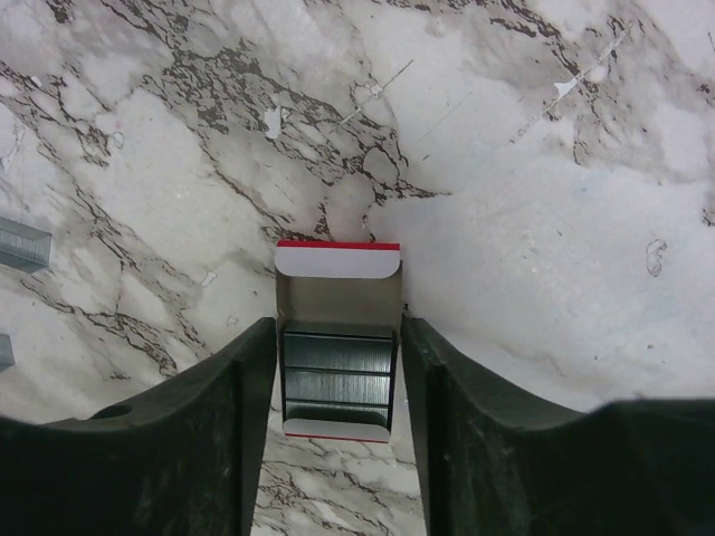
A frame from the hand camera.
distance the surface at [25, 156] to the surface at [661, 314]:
22cm
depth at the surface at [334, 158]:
14cm
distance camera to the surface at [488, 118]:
13cm
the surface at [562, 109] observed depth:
13cm
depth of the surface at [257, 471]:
12cm
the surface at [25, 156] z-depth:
14cm
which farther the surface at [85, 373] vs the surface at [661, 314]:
the surface at [85, 373]
